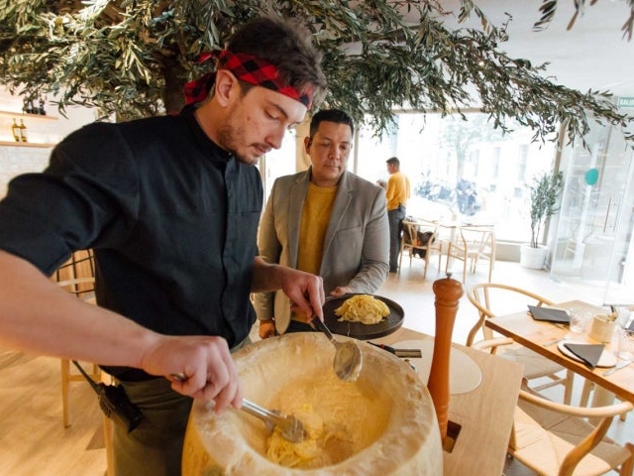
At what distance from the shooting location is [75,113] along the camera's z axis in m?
4.38

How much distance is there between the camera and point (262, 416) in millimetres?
708

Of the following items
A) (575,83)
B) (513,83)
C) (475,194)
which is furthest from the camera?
(475,194)

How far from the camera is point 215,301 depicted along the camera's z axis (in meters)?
0.99

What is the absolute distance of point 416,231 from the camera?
5558mm

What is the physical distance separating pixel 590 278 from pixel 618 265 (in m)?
0.48

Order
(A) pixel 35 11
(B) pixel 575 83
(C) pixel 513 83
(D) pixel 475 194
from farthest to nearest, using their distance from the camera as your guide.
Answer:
1. (D) pixel 475 194
2. (B) pixel 575 83
3. (C) pixel 513 83
4. (A) pixel 35 11

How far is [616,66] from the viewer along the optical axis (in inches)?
147

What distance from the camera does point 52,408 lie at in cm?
241

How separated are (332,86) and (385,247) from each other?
2.93ft

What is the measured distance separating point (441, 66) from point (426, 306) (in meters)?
3.34

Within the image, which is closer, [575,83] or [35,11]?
[35,11]

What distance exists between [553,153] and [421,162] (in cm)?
234

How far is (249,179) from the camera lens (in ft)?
3.83

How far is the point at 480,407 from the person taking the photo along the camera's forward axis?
108 cm

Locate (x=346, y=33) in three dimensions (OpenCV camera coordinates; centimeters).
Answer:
(11, -75, 128)

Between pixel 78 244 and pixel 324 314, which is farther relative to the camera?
pixel 324 314

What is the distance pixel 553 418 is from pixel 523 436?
0.32m

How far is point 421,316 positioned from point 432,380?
11.3 feet

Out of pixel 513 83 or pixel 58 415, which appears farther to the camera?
pixel 58 415

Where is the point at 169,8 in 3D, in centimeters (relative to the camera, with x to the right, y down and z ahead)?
(-45, -70, 105)

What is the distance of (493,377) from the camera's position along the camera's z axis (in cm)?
124

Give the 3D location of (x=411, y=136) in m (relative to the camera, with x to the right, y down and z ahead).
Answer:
(2.00, -2.14, 7.37)
